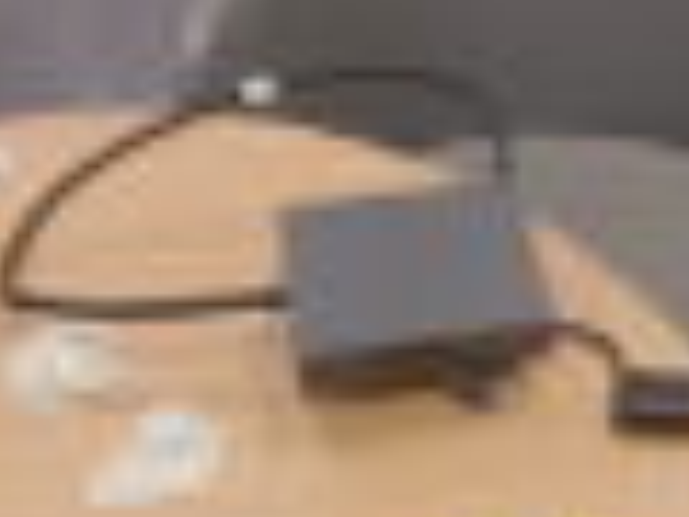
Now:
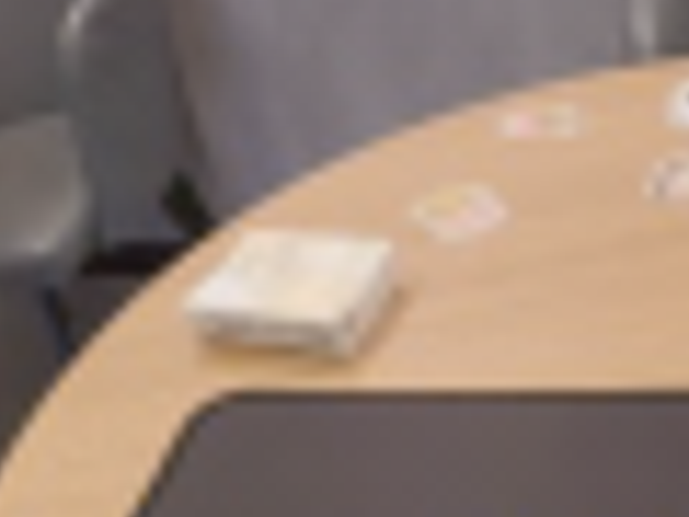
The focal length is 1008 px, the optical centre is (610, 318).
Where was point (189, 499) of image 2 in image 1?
out of view
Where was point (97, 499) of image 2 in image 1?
out of view
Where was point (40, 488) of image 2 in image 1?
out of view
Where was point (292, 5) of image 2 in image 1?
out of view
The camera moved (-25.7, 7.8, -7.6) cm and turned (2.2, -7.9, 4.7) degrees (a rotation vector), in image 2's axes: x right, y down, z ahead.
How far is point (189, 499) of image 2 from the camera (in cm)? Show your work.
Same point in image 1: out of view, so can't triangulate
Depth by eye ≈ 27.7 cm
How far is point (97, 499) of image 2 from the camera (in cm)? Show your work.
Same point in image 1: out of view, so can't triangulate
Depth by eye ≈ 28.3 cm
